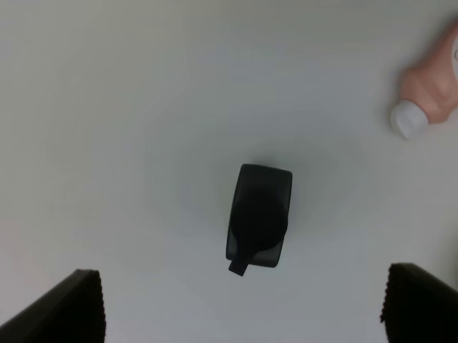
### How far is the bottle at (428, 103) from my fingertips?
Approximately 279 mm.

